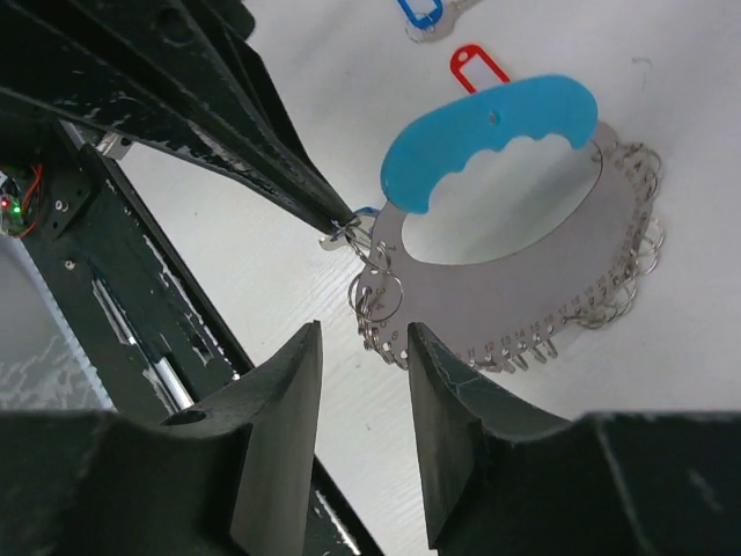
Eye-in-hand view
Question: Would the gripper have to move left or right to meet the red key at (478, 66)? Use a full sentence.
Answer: In the photo, the red key at (478, 66) is found to the right of the gripper.

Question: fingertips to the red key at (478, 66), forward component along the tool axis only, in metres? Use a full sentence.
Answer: Projected onto the approach axis, the distance from the fingertips to the red key at (478, 66) comes to 0.192 m.

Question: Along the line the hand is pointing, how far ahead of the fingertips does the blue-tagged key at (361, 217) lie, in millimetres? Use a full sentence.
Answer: Looking down the gripper's axis, the fingertips are behind the blue-tagged key at (361, 217) by 46 mm.

